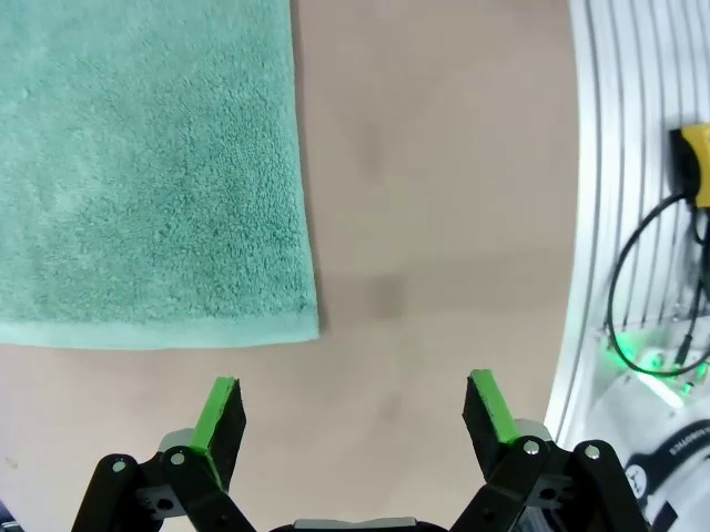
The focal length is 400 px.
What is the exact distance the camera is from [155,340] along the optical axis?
22.1 cm

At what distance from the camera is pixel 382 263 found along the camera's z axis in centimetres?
20.6

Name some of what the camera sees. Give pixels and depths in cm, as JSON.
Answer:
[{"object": "table", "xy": [445, 222], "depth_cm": 19.9}]

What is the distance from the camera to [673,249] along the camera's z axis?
35.1cm

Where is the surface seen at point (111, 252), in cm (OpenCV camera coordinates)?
(-13.9, -1.2, 20.3)

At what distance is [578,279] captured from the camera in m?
0.36

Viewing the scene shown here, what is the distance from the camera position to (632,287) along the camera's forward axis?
0.36m

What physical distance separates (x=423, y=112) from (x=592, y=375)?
37.7 centimetres

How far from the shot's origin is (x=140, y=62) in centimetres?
16.9

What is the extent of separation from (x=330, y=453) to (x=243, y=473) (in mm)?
68

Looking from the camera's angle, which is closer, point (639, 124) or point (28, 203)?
point (28, 203)

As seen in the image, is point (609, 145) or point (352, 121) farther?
point (609, 145)

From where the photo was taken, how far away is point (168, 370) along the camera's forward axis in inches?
8.96

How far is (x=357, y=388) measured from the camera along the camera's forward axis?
0.757ft

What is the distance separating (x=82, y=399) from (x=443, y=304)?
26.0 centimetres

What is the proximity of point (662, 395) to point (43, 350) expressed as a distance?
567 millimetres

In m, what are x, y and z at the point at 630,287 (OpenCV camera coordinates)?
(0.298, 0.016, 0.363)

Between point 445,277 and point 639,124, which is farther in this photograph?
point 639,124
